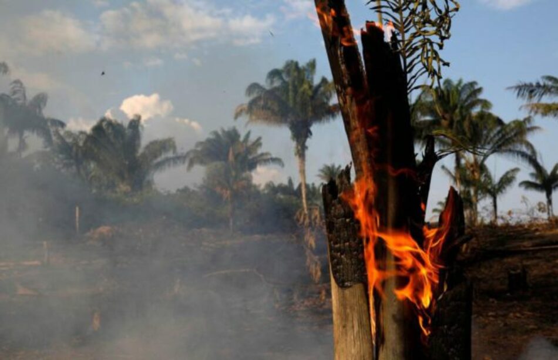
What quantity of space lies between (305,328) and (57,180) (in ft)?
89.8

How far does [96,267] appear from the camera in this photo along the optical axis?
22703mm

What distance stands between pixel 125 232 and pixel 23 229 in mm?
6127

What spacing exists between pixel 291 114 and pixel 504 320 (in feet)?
83.9

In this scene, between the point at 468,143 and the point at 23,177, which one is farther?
the point at 23,177

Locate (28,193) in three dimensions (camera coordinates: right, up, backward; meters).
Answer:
(-17.19, -0.93, -30.33)

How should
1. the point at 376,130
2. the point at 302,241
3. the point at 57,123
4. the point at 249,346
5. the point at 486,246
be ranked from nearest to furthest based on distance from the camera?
the point at 376,130, the point at 249,346, the point at 486,246, the point at 302,241, the point at 57,123

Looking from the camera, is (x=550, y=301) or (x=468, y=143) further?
(x=550, y=301)

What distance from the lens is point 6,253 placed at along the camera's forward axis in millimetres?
22375

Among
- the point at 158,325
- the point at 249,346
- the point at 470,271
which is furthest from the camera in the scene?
the point at 470,271

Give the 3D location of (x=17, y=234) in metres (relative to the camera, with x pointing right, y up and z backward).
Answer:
(-16.19, -3.39, -27.41)

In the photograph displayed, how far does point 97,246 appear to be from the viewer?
27.3 m

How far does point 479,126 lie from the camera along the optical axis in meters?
30.4

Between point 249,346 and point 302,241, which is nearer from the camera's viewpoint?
point 249,346

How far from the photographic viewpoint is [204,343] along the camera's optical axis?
422 inches

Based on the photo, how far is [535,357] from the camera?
883 cm

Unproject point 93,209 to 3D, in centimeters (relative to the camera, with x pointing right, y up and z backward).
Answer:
(-1402, -226, -3334)

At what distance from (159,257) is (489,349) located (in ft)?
67.5

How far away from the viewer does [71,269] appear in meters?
21.3

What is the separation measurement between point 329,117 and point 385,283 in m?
33.4

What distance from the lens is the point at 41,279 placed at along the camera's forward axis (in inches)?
745

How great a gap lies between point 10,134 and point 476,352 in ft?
117

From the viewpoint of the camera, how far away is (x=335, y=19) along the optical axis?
10.3 ft
